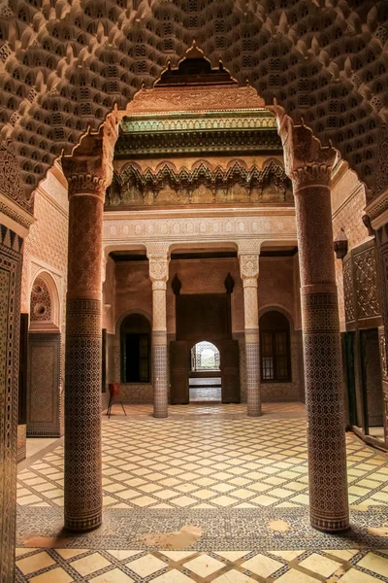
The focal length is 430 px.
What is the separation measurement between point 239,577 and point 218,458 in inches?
106

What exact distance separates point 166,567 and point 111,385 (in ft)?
19.8

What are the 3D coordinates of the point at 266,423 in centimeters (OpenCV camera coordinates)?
(122, 222, 728)

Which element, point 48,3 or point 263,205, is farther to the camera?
point 263,205

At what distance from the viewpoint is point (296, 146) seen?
3152mm

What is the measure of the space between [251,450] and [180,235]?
4304mm

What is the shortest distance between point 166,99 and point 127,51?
374cm

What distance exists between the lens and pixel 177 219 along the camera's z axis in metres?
8.21

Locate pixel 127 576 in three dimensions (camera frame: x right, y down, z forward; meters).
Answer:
(-0.34, 1.48, 2.23)

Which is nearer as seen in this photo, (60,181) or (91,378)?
(91,378)

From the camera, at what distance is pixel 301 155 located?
3109mm

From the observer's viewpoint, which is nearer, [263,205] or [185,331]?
[263,205]

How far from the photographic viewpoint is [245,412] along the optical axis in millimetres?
8539

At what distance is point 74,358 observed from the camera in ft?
10.0

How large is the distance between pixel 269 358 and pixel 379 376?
15.2ft

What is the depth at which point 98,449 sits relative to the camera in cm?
307

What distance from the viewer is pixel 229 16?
7.93ft

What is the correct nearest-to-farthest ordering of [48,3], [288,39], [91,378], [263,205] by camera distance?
[48,3] → [288,39] → [91,378] → [263,205]

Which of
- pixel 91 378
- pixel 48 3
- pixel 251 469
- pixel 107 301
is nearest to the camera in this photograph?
pixel 48 3

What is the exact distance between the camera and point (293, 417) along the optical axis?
7.84 m

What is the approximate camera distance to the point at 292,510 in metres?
3.13

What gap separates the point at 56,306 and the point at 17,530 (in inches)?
155

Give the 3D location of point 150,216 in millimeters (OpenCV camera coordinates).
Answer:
(-823, -1433, 8203)
